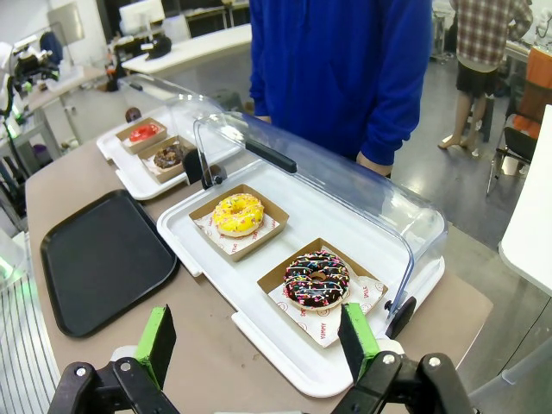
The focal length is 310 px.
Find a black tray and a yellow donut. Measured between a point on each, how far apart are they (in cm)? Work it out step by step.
Black tray: pixel (106, 258), depth ≈ 54.8 cm
Yellow donut: pixel (238, 215), depth ≈ 54.4 cm
Gap in the image plane ≈ 28.2 cm
Depth gap = 54.8 - 54.4 = 0.4 cm
Total distance = √(gap in the image plane² + depth gap²) = √(28.2² + 0.4²) = 28.2 cm
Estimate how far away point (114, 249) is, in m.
0.562
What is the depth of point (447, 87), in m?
3.138
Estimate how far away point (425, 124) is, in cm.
246.7
